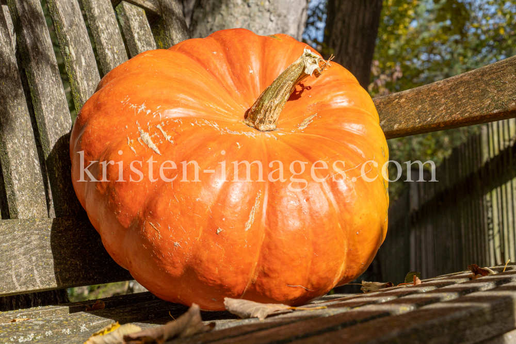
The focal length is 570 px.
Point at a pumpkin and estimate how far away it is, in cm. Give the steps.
Position in the image: (232, 207)
Edge pixels: (70, 140), (387, 199)
Size in the image = √((387 - 70)² + (199 - 140)²) = 322 px
Actual size ≈ 38.2 cm
Depth = focal length · actual size / size in the image = 570 · 38.2 / 322 = 67.6 cm
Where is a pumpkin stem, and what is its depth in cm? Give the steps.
Position in the image: (283, 91)
Edge pixels: (251, 126), (317, 55)
Size in the image = √((317 - 251)² + (126 - 55)²) = 97 px
Actual size ≈ 12.4 cm
Depth = focal length · actual size / size in the image = 570 · 12.4 / 97 = 72.9 cm
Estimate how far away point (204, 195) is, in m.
0.625
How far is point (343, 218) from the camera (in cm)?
66.5
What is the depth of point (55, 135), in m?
0.780
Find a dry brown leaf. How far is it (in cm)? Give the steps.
Position in the image: (261, 308)
Edge pixels: (224, 305), (325, 308)
Size in the image = √((325 - 224)² + (308 - 305)²) = 101 px
Actual size ≈ 10.4 cm
Depth = focal length · actual size / size in the image = 570 · 10.4 / 101 = 58.7 cm
